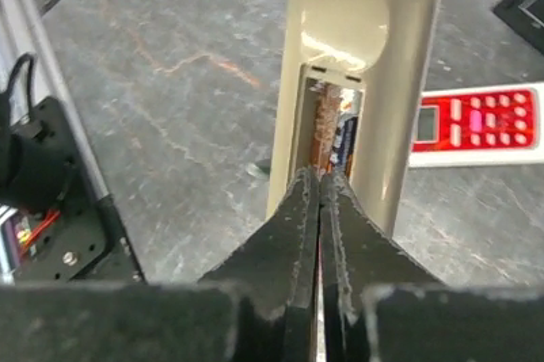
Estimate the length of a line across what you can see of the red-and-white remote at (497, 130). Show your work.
Actual span ≈ 5.4 cm
Edge pixels: (496, 87), (499, 164)
Span in pixels = √((499 − 496)² + (164 − 87)²) = 77 px
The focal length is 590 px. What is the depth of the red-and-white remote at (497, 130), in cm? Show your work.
Distance = focal length × actual span ÷ span in pixels = 590 × 5.4 ÷ 77 = 41.4 cm
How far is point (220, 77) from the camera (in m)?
0.526
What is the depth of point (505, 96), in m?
0.392
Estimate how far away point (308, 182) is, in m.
0.130
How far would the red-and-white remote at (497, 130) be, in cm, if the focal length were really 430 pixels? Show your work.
Distance = focal length × actual span ÷ span in pixels = 430 × 5.4 ÷ 77 = 30.2 cm
